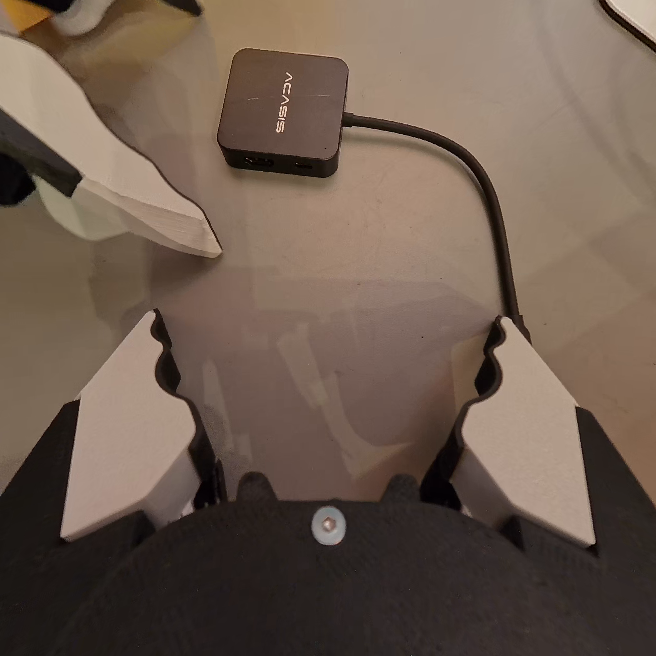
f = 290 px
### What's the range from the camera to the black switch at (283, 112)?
0.144 meters.

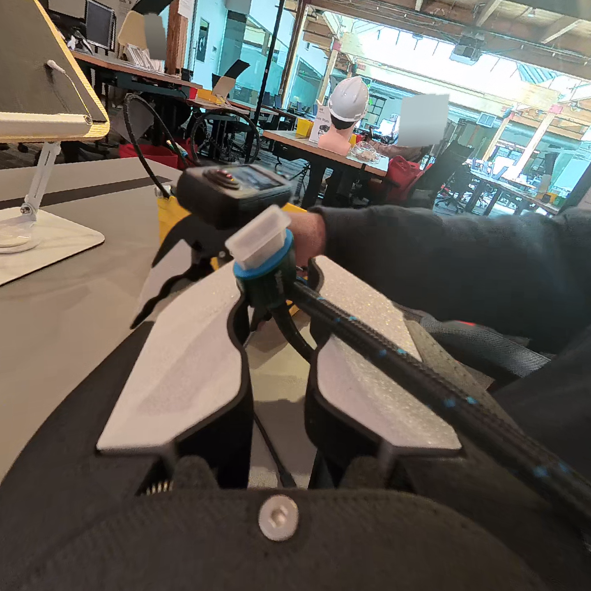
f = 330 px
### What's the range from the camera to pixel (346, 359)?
0.082 meters.

